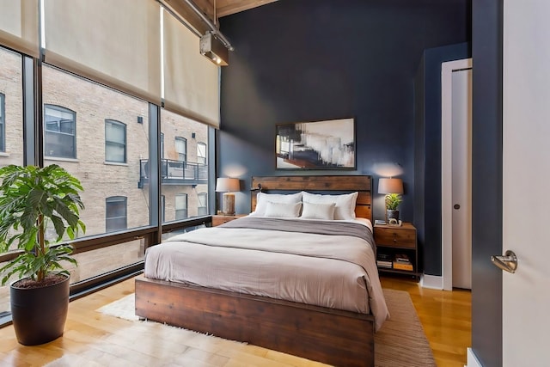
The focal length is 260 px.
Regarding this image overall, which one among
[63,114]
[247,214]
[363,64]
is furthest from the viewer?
[247,214]

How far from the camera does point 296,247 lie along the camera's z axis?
2.11 m

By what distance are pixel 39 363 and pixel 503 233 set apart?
9.21ft

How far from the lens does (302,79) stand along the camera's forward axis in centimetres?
429

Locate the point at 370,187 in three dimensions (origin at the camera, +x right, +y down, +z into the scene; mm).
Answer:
(1421, 64, 3818)

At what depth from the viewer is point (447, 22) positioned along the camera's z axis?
137 inches

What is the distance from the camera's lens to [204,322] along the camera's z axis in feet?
6.61

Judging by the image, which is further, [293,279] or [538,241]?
[293,279]

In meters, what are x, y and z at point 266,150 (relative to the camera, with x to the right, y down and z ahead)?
(-0.14, -0.58, 4.56)

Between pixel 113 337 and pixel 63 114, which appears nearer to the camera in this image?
pixel 113 337

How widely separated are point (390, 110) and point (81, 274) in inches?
174

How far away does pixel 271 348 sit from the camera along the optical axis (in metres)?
1.83

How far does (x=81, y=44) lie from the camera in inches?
101

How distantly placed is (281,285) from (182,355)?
0.84 meters

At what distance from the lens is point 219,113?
494 cm

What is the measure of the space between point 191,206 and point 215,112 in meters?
1.81

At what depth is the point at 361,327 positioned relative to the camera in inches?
62.4

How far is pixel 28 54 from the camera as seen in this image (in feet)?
7.19

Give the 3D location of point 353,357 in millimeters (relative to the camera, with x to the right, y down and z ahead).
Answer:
(492, 1091, 1610)

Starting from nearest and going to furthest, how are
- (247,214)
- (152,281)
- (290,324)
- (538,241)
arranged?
(538,241)
(290,324)
(152,281)
(247,214)

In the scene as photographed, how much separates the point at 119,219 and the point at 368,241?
115 inches

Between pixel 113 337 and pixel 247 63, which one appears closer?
pixel 113 337

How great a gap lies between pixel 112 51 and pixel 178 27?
140cm
